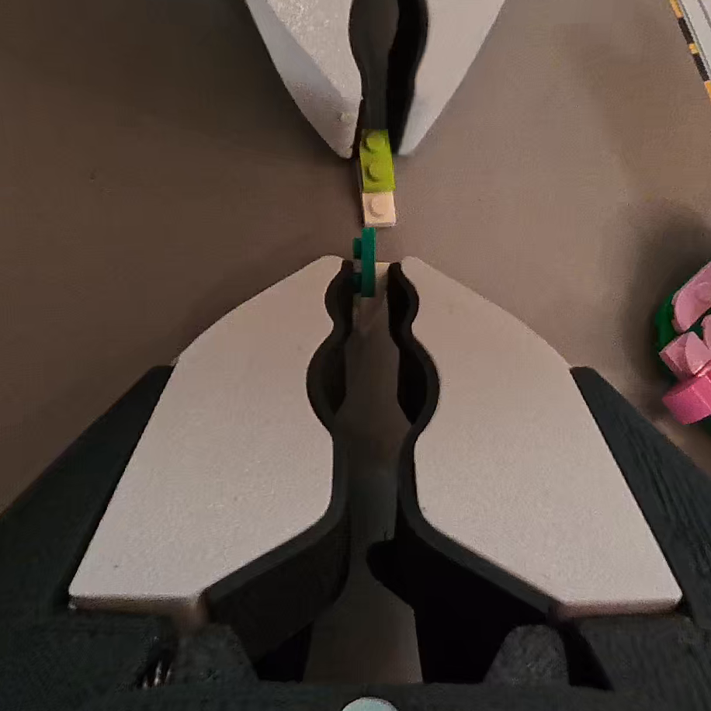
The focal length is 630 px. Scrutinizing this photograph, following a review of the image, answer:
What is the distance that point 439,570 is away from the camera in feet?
0.24

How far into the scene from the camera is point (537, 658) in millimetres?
60

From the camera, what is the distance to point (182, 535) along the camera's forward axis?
0.07 meters

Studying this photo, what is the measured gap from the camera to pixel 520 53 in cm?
17.1

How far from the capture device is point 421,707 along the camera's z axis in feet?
0.18

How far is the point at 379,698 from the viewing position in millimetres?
55

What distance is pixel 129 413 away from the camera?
0.291 ft

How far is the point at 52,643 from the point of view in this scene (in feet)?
0.21
